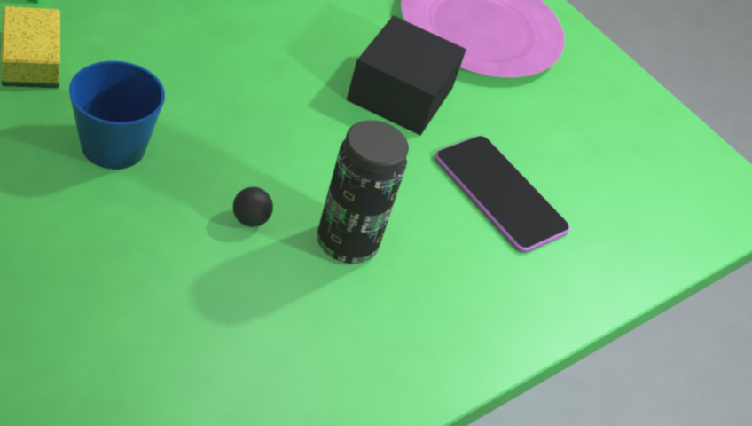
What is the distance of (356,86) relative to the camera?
50.52 inches

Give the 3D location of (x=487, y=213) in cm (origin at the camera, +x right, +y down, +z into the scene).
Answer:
(11.8, 0.0, 122.0)

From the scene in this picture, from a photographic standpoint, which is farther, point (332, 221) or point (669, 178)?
point (669, 178)

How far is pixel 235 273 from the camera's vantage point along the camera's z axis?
3.610 feet

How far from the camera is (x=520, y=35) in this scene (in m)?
1.453

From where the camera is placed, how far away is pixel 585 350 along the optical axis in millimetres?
1144

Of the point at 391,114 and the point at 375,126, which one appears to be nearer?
the point at 375,126

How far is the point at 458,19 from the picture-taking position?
1446mm

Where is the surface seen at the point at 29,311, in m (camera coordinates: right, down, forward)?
(-0.307, 0.088, 1.021)

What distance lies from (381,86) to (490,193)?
169 mm

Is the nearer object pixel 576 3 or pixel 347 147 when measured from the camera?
pixel 347 147

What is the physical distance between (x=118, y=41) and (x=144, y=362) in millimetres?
434

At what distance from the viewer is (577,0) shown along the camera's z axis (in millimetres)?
2656

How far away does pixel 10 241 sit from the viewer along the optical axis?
3.504 feet

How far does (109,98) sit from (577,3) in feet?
5.541

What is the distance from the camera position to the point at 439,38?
4.319ft

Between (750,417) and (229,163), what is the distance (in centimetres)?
113.9

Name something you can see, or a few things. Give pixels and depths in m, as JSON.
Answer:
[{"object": "phone", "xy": [502, 193], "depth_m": 1.243}, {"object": "jar", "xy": [363, 191], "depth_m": 1.058}]
